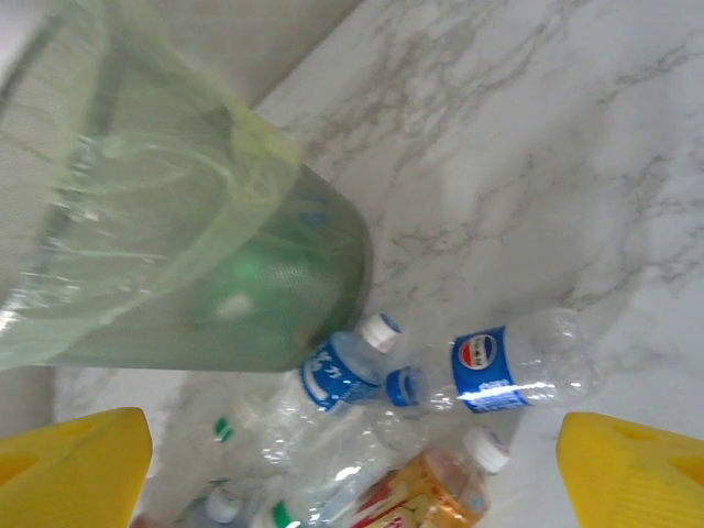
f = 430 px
How much distance lies between the spot at pixel (567, 408) and the blue label at (484, 369), point to point?

7.4 cm.

Verify: the spot at pixel (686, 43) has smaller depth from the camera than the spot at pixel (395, 130).

Yes.

How much distance separates the camera from the blue label at (484, 369)?

28.8 cm.

So how far is the spot at pixel (421, 409) from the spot at pixel (395, 130)?

29.0 cm.

please estimate depth for the spot at pixel (567, 408)

30.6 cm.

Please determine whether the spot at pixel (631, 330) is closer to the camera than the spot at pixel (400, 270).

Yes.

